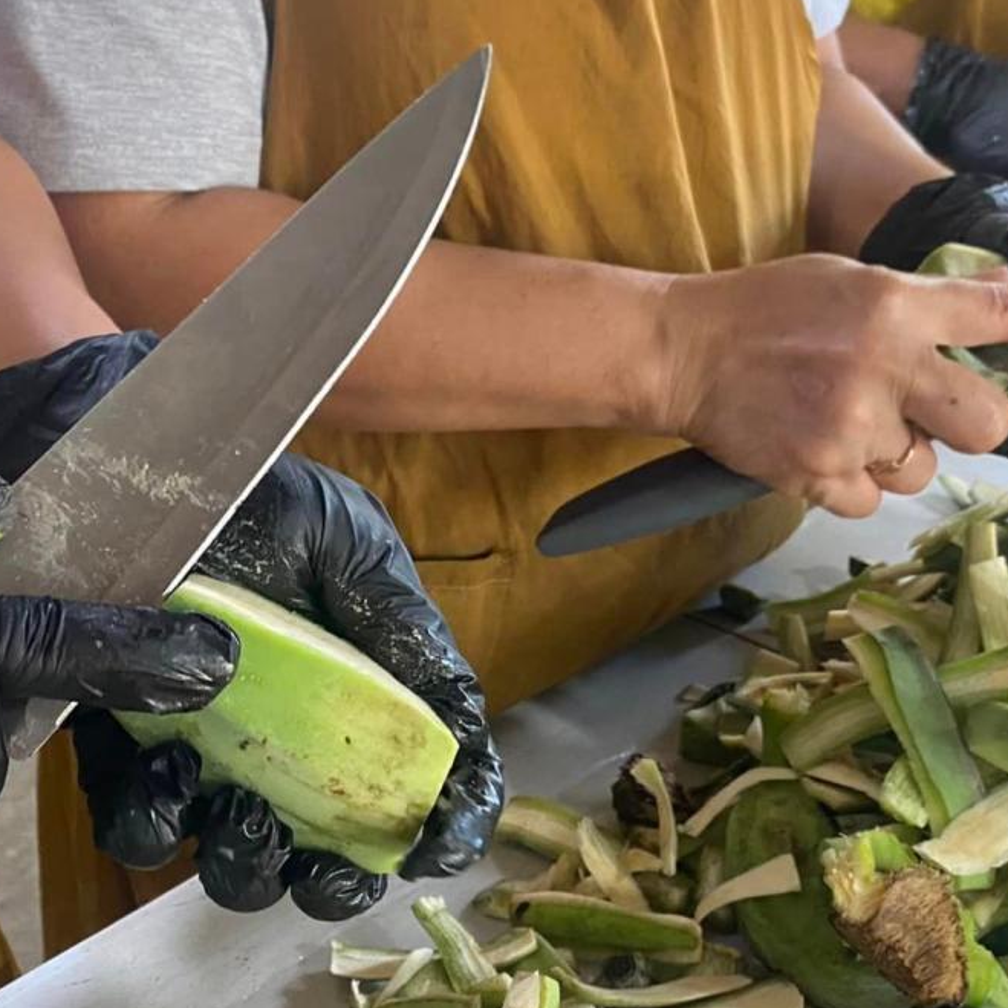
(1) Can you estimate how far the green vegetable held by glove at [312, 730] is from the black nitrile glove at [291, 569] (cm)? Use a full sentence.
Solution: Between the black nitrile glove at [291, 569] and the green vegetable held by glove at [312, 730], the distance is 4.7 centimeters.
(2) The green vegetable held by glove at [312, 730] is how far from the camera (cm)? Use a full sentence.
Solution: By my estimate, the green vegetable held by glove at [312, 730] is 47.2 centimeters from the camera.
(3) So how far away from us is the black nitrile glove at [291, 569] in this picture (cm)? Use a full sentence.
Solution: The distance between the lens and the black nitrile glove at [291, 569] is 49.5 centimeters.
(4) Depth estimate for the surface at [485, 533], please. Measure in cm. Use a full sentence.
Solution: The surface at [485, 533] appears at a camera distance of 67.7 centimeters.
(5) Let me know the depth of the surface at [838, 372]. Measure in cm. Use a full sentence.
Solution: The surface at [838, 372] lies at roughly 61.1 centimeters from the camera.
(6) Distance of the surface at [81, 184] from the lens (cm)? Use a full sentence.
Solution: The surface at [81, 184] is at a depth of 61.0 centimeters.
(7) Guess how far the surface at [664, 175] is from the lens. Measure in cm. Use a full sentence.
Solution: The surface at [664, 175] appears at a camera distance of 64.9 centimeters.
